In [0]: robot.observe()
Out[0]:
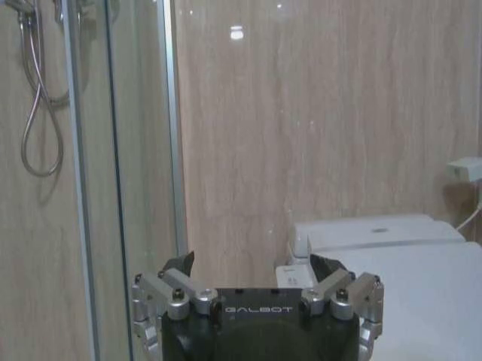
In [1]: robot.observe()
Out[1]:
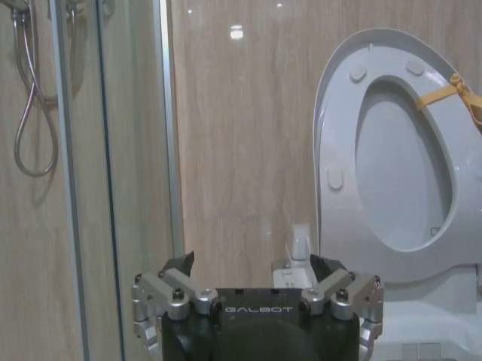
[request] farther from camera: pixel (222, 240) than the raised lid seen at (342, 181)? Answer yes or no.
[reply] Yes.
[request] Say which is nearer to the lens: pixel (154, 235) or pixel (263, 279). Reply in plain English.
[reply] It looks like pixel (154, 235) is nearer.
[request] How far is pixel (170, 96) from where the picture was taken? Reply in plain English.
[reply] Around 79.4 centimeters.
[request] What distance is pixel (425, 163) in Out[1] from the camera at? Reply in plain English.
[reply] Roughly 57.1 centimeters from the viewpoint.
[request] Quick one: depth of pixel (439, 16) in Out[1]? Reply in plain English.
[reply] Its depth is about 81.9 centimeters.
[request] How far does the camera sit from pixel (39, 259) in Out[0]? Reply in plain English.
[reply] Roughly 90.1 centimeters.
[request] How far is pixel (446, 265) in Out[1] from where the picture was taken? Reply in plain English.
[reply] It's roughly 48.0 centimeters from the lens.
